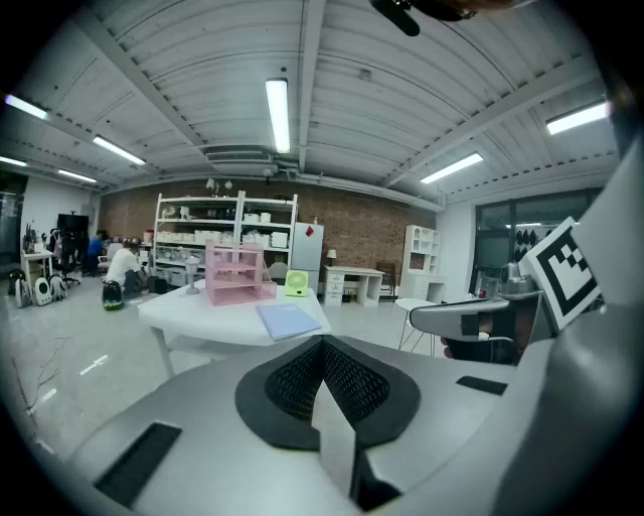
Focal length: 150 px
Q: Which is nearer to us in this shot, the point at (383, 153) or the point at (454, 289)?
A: the point at (383, 153)
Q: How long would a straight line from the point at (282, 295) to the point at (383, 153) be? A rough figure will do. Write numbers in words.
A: two hundred eighty-seven centimetres
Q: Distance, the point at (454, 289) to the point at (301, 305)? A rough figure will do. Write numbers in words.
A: three hundred eighty-nine centimetres
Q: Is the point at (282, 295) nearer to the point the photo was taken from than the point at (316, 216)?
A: yes
